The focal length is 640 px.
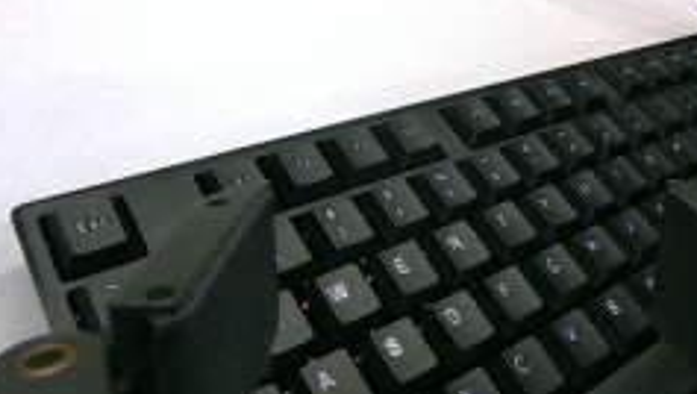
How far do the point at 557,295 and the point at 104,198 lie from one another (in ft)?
0.40

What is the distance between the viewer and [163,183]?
17.2 cm

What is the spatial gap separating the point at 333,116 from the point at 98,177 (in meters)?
0.08

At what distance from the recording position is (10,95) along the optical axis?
0.673ft

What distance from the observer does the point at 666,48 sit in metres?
0.28

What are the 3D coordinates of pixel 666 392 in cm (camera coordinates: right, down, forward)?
(8.5, 5.3, 16.5)

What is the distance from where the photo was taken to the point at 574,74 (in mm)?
243

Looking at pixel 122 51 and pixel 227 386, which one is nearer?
pixel 227 386

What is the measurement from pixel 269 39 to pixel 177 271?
187mm

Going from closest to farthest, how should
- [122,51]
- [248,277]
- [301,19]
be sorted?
[248,277], [122,51], [301,19]

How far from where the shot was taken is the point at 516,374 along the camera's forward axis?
156 millimetres

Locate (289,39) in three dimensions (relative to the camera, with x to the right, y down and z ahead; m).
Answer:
(-0.023, -0.062, 0.254)

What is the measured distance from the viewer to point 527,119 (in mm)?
219

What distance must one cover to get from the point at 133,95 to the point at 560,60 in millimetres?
187

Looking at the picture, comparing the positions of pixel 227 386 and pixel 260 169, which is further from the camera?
pixel 260 169

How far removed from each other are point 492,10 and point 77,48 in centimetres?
18.4

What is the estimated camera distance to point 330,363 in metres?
0.15

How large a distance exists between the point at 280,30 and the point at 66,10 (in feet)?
0.25

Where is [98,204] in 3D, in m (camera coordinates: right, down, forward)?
(-0.060, 0.002, 0.161)

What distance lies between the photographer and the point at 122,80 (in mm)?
220

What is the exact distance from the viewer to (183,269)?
0.257 feet

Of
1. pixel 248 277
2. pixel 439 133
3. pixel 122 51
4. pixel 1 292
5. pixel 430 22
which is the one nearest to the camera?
pixel 248 277

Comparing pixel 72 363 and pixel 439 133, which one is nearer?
pixel 72 363
